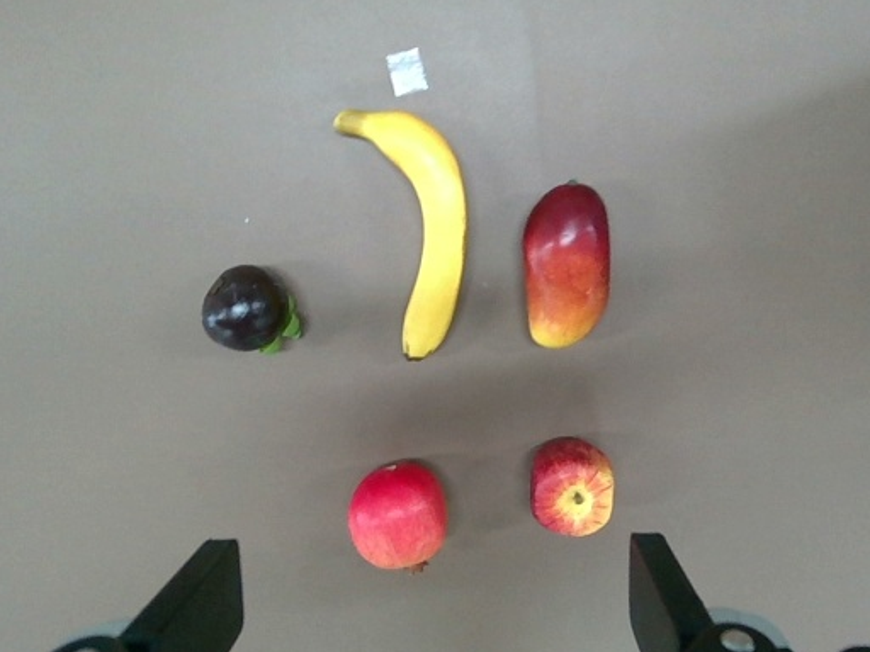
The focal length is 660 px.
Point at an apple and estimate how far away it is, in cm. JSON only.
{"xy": [573, 486], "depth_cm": 48.7}
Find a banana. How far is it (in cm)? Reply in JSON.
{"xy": [437, 228], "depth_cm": 47.3}
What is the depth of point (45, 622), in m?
0.56
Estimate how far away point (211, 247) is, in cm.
49.9
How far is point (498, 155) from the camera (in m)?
0.49
